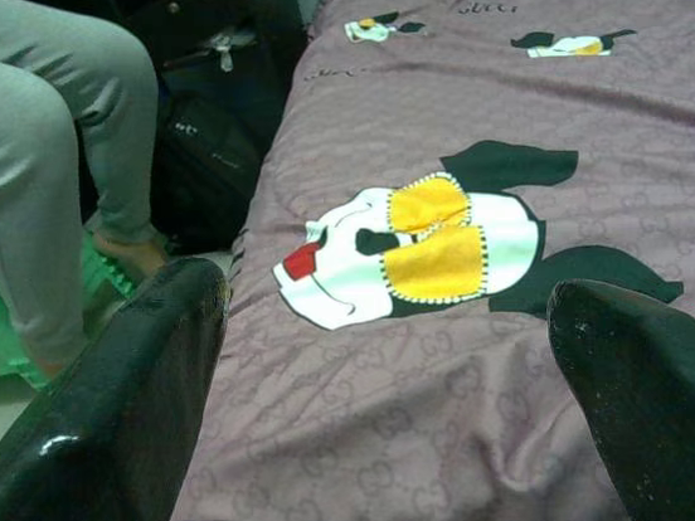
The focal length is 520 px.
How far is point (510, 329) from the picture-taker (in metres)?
0.249

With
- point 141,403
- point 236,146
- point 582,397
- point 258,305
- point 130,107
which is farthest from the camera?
point 236,146

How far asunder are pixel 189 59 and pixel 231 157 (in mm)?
239

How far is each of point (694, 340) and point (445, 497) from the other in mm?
152

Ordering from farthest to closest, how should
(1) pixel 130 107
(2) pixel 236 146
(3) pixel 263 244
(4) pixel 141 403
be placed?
(2) pixel 236 146, (1) pixel 130 107, (3) pixel 263 244, (4) pixel 141 403

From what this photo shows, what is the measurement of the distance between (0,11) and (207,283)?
3.011 feet

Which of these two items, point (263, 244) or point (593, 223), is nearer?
point (593, 223)

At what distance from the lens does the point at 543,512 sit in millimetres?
183

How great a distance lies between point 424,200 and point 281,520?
0.858 ft

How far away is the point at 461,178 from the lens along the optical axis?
41.7cm

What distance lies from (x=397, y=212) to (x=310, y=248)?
0.243ft

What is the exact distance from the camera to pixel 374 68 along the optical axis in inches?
27.66

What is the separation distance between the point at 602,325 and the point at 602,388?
10 millimetres

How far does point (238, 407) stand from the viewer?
0.261 metres

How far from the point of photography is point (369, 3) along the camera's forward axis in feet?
3.182

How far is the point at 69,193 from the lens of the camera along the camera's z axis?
2.262 ft

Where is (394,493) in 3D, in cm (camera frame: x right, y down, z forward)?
(1.9, 9.3, 20.5)

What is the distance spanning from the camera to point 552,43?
2.029 ft

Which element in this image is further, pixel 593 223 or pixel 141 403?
pixel 593 223

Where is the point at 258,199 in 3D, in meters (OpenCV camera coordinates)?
(-0.088, -0.060, 0.506)

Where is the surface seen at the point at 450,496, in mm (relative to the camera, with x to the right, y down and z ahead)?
(39, 91, 197)

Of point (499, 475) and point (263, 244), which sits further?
point (263, 244)

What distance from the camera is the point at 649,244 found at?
30.5 centimetres
